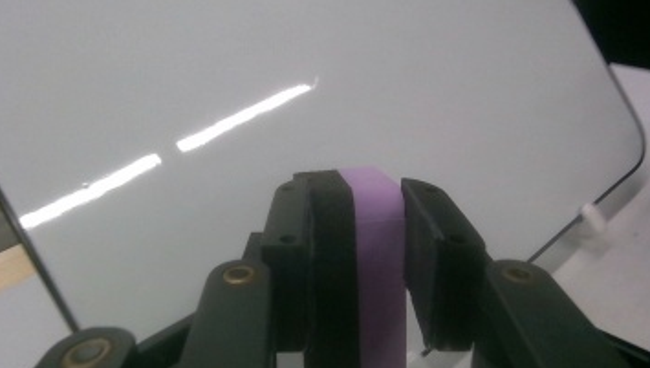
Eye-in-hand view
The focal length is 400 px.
what is distance of the purple eraser at <372, 260> to the camera
Answer in mm. Return JSON. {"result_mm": 97}
Depth of the whiteboard at <297, 57> from the viewer in mm? Return JSON. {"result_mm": 220}
how far the spot at <130, 275> from the spot at <72, 143>
Answer in mm. Return JSON. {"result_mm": 64}
Where along the depth axis is the spot at <130, 275>, counting from the camera in mm? Return JSON. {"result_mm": 171}
Which is nearer to the camera, would you say: the spot at <511, 284> or the spot at <2, 180>? Return JSON. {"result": "spot at <511, 284>"}
what depth is the spot at <427, 130> at
Answer in mm. Return JSON. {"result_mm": 241}
What's the z-distance of the spot at <59, 114> from the camera in mm? Return JSON. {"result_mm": 174}
How far is the spot at <72, 143> from where the picture was taken in mm? Return JSON. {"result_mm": 174}
